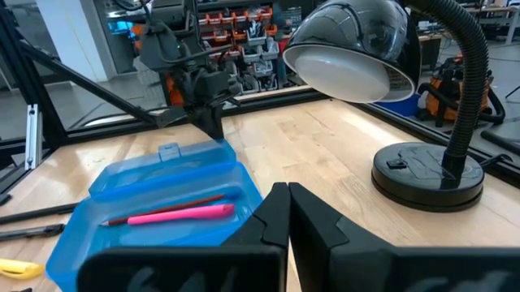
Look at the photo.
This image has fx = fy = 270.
To get my fingers lined up with the dark pencil located at [118, 221], which way and how far do I move sideways in cm? Round it. Tell me briefly.
=> 20 centimeters left, more or less.
sideways + vertical offset from gripper axis to the yellow highlighter located at [19, 270]
Give it in cm. Round it. Tell me briefly.
=> Approximately 27 centimeters left and 17 centimeters down.
tool tip to the pink highlighter located at [217, 211], distance please
Give it in cm. Round it. Tell me briefly.
=> 24 centimeters in a straight line.
